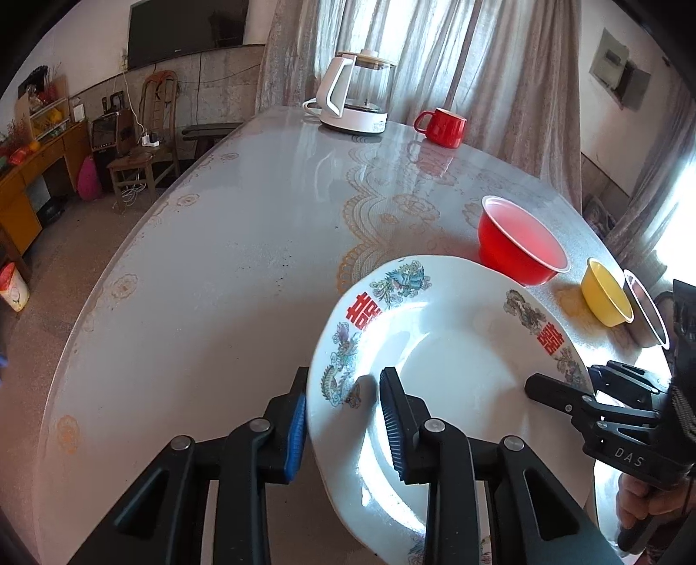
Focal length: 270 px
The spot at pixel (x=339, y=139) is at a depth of 16 inches.
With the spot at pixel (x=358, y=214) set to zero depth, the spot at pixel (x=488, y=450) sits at -7 inches.
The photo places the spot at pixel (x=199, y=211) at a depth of 9 inches.
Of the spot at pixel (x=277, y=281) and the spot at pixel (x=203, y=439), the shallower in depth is the spot at pixel (x=203, y=439).
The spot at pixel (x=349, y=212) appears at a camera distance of 10 inches.
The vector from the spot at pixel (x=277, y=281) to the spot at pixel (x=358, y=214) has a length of 5 inches.
